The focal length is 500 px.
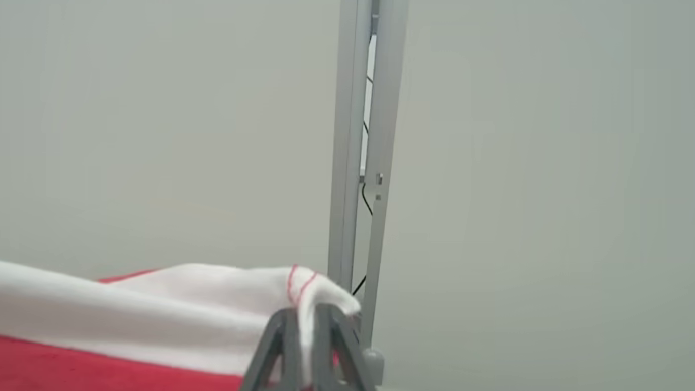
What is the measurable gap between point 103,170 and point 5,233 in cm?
20.4

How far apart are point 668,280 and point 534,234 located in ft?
0.560

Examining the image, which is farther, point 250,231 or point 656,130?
point 250,231

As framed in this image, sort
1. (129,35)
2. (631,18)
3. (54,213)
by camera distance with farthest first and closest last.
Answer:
(54,213)
(129,35)
(631,18)

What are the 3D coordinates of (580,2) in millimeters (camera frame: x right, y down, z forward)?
(246, -203, 591)

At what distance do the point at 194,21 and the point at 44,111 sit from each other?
247 millimetres

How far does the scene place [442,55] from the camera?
621mm

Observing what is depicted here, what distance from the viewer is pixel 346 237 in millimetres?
683

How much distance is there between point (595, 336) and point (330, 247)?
37.1 cm

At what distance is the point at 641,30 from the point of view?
0.588 metres

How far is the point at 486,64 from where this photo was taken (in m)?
0.618

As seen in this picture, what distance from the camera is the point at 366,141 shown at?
0.660m

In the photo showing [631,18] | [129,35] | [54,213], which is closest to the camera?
[631,18]

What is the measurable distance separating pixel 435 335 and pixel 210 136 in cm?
41.5

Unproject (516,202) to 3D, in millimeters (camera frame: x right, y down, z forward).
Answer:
(207, 11, 644)

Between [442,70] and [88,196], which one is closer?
[442,70]

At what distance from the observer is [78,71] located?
65.5cm

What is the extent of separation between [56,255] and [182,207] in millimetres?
224

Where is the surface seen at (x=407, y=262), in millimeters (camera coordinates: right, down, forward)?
(80, 91, 683)

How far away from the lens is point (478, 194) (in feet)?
2.133

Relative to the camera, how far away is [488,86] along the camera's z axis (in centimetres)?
62.2

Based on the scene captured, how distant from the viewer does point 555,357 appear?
0.682 meters

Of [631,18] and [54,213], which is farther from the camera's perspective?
[54,213]
